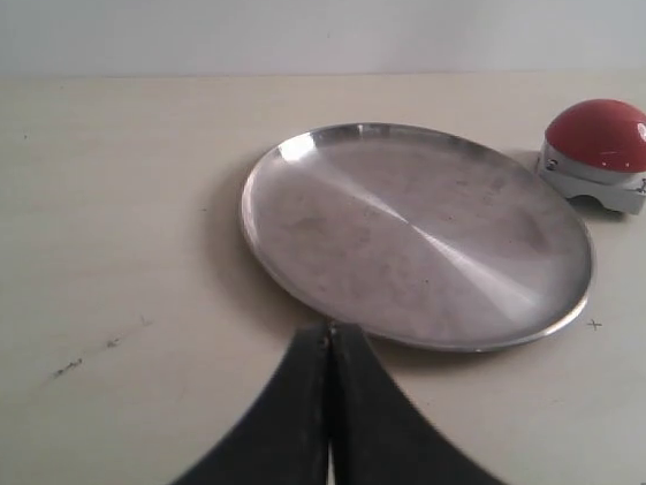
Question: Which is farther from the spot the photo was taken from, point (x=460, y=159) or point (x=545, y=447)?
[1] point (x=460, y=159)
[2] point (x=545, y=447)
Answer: 1

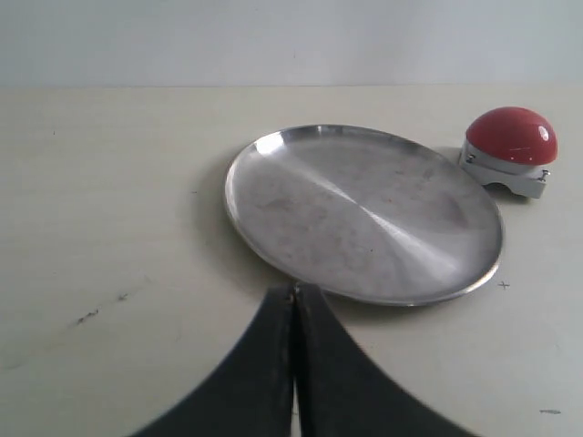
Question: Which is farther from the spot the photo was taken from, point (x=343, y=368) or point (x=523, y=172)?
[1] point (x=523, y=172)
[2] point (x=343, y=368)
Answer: 1

